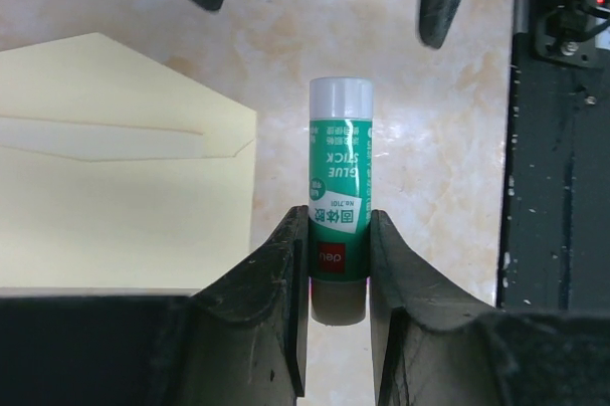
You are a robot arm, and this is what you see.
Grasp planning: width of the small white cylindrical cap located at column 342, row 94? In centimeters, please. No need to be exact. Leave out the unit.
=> 1
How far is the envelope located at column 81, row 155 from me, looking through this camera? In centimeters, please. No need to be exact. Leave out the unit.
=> 29
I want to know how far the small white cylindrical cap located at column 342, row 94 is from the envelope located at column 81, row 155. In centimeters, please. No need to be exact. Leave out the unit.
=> 24
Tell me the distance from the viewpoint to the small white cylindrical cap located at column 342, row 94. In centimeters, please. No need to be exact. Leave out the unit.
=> 12
